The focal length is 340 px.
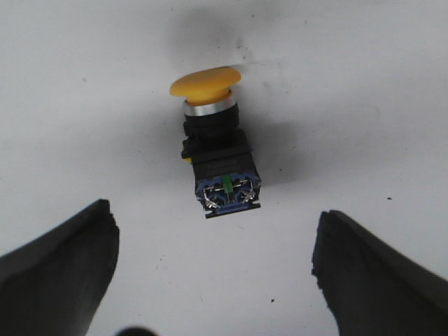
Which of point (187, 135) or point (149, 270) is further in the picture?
point (149, 270)

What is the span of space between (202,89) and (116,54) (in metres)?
0.059

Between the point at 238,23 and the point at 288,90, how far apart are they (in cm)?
4.8

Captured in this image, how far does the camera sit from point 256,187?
19.1cm

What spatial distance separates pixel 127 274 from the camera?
230mm

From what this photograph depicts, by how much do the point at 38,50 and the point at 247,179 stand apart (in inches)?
5.29

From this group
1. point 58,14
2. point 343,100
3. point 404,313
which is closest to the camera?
point 404,313

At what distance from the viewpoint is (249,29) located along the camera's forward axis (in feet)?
0.639

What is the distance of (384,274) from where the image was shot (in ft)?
0.261

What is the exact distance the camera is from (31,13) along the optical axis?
0.606 ft

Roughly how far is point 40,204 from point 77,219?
0.442 ft

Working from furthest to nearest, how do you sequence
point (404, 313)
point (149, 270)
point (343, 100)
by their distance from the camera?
point (149, 270) > point (343, 100) > point (404, 313)

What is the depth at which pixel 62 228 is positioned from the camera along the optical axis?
0.093 meters

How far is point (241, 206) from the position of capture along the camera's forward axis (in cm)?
19.4

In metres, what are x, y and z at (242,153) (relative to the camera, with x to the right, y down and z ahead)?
(0.010, 0.001, 0.185)

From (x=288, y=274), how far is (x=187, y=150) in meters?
0.118

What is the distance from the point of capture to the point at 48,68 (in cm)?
19.2

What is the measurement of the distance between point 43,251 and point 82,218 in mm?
20

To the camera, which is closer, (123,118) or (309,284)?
(123,118)

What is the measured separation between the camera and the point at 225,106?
177 millimetres

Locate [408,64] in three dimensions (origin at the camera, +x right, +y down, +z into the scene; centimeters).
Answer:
(10.9, -5.2, 20.5)

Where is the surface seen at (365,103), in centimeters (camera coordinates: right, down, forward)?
(8.5, -3.0, 21.0)
